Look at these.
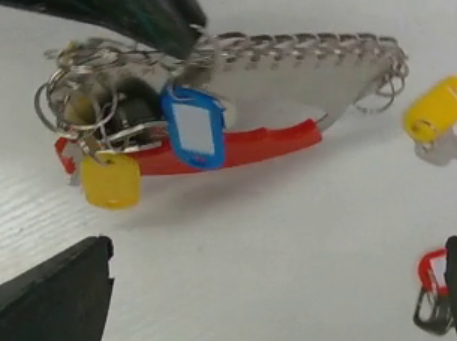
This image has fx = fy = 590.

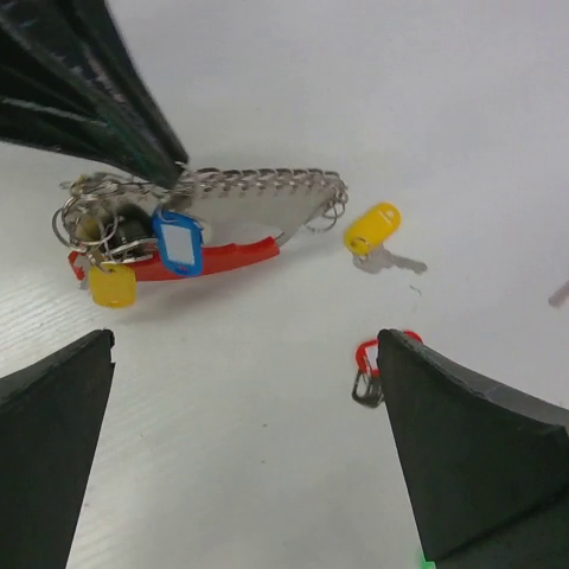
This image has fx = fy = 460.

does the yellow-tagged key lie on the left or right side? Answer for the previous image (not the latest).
right
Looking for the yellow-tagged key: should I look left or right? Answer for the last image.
right
